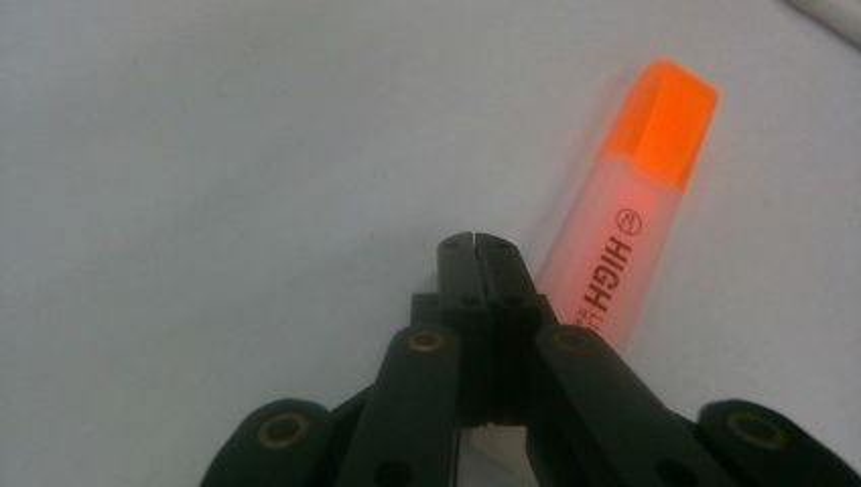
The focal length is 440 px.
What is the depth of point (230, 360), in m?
0.101
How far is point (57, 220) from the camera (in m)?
0.103
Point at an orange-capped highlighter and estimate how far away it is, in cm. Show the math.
Position in the image: (606, 254)
Edge pixels: (589, 180), (671, 220)
Size in pixels = √((671 - 589)² + (220 - 180)²) = 91 px
Physical size ≈ 2.5 cm
Depth = focal length · physical size / size in pixels = 440 · 2.5 / 91 = 12.1 cm
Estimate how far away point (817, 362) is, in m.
0.125
